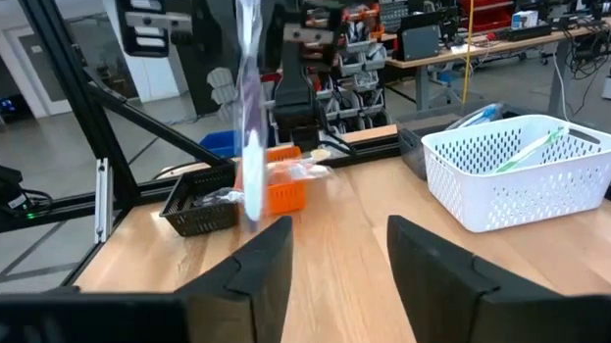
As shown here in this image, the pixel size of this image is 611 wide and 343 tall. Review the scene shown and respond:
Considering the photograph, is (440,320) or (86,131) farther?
(86,131)

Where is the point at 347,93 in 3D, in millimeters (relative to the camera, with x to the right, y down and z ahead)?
(289, -534, 2168)

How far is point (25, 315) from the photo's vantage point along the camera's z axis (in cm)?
3.5

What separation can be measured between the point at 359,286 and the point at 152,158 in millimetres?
3463

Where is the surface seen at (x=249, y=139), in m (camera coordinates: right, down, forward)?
(-0.035, -0.020, 0.197)

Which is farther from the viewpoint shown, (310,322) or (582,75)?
(582,75)

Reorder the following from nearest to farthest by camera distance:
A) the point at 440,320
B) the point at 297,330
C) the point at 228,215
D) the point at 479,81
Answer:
the point at 440,320 → the point at 297,330 → the point at 228,215 → the point at 479,81

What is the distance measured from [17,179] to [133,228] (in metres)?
0.295

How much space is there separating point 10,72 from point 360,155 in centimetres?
581.2

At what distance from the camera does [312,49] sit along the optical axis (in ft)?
0.958

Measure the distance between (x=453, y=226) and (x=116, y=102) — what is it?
56.3 cm

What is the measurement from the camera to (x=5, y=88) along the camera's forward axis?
14.671 feet

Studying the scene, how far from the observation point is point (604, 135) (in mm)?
371

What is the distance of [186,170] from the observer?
2.413 ft

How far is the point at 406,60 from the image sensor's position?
2017mm

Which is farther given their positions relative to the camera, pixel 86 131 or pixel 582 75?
pixel 582 75

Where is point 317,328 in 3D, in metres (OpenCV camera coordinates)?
(0.011, 0.153, 0.305)

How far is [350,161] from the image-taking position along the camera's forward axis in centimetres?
62.2

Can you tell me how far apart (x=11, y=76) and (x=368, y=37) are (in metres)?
5.142

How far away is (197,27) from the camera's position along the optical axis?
241 mm

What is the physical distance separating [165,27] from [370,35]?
6.566 ft

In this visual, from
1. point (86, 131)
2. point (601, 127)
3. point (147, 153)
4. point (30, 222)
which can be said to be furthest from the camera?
point (147, 153)

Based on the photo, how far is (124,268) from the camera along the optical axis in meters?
0.447
